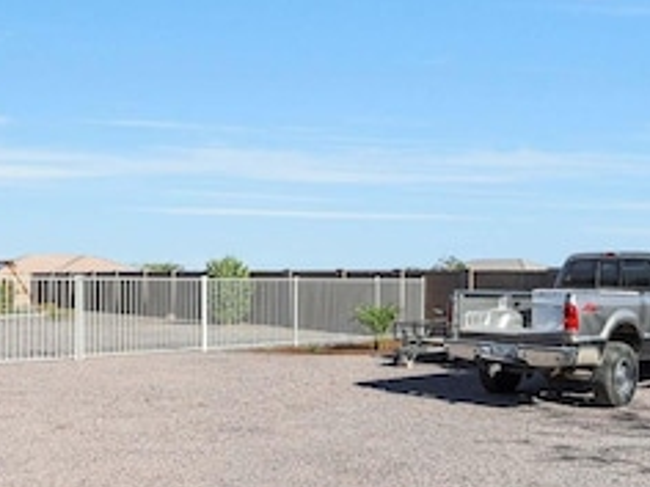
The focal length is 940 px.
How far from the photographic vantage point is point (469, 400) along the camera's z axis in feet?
41.7

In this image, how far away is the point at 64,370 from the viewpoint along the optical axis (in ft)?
58.9

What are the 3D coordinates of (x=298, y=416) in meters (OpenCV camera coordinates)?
(-0.29, 2.14, 11.59)

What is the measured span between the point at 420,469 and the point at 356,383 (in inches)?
260

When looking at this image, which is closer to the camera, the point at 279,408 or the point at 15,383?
the point at 279,408

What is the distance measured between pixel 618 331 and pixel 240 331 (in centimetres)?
1366

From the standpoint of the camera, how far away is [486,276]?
2223 centimetres

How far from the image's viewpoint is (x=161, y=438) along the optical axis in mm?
10317

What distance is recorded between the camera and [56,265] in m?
47.6

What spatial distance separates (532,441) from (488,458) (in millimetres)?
1013

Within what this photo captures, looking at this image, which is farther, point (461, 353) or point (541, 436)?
point (461, 353)

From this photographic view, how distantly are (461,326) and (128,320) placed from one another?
12.3 m

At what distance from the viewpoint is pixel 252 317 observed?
26.1m

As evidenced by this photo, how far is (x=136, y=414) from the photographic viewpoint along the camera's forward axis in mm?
12193

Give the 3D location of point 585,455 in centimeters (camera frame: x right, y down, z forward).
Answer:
(250, 204, 872)

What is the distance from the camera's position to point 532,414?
1140 centimetres

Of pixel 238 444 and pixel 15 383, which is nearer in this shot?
pixel 238 444

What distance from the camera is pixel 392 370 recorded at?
17.1 meters

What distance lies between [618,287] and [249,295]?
14657 mm

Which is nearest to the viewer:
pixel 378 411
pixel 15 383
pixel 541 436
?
pixel 541 436

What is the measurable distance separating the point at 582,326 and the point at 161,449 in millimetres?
5159

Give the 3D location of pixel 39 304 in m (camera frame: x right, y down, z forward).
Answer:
(-6.63, 1.48, 23.37)

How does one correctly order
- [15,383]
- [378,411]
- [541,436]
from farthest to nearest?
[15,383] > [378,411] > [541,436]
